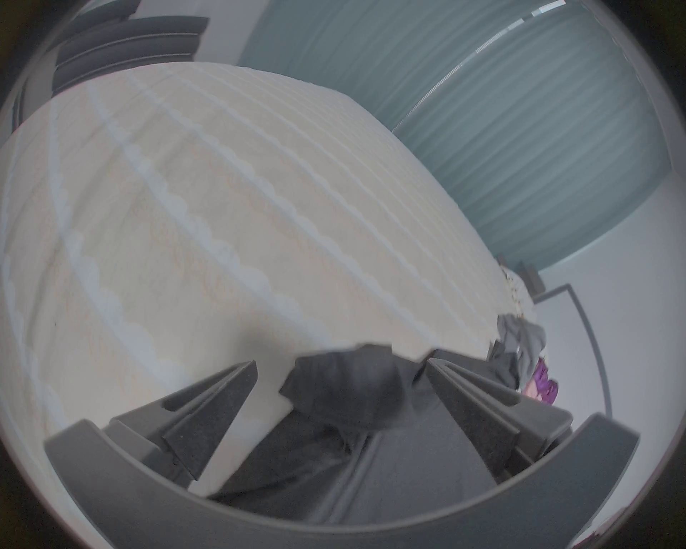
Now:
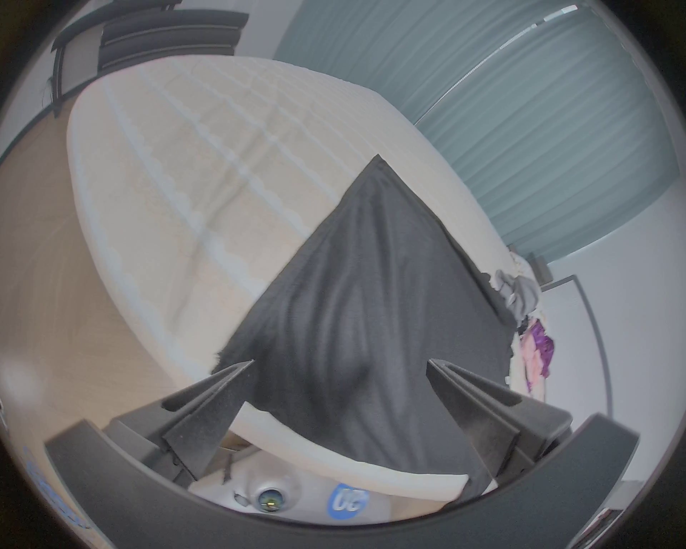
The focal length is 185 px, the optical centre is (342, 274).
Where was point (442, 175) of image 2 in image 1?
[431, 195]
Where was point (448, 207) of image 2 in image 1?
[445, 252]
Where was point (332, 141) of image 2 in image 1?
[222, 193]
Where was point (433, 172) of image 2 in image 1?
[421, 195]
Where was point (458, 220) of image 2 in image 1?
[458, 267]
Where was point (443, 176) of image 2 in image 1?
[432, 197]
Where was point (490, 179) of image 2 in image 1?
[477, 187]
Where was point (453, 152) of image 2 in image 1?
[436, 159]
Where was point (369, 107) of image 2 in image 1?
[332, 110]
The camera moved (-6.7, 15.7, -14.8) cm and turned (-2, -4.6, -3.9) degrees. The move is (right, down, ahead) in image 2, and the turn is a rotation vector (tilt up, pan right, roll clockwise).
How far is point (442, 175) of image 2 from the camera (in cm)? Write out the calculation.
In image 1: (431, 195)
Lens distortion: too large to triangulate
Depth by eye ~ 65.8 cm
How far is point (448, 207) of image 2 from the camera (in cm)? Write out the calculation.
In image 1: (445, 252)
Lens distortion: too large to triangulate
Depth by eye ~ 48.6 cm
